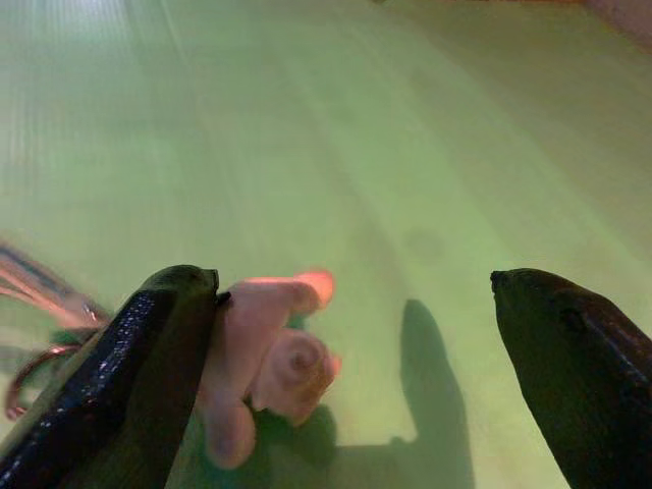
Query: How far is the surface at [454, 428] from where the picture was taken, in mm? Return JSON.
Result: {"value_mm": 119}
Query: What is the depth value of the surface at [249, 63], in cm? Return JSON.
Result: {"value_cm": 21.5}
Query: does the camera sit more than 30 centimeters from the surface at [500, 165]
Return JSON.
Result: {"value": false}
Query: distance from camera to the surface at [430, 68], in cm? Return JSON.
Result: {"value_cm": 25.8}
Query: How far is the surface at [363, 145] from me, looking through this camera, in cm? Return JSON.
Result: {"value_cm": 19.4}
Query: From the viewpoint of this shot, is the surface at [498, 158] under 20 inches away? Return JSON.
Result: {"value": true}
